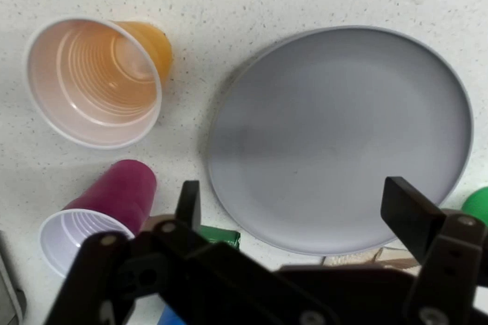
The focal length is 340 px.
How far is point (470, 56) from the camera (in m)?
0.31
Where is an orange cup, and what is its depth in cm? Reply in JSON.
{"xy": [99, 83], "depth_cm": 28.3}
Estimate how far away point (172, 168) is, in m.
0.39
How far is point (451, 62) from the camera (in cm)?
31.4
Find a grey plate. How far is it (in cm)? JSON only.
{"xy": [336, 130], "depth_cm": 35.1}
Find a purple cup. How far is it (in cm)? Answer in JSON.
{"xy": [122, 190], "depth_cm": 31.6}
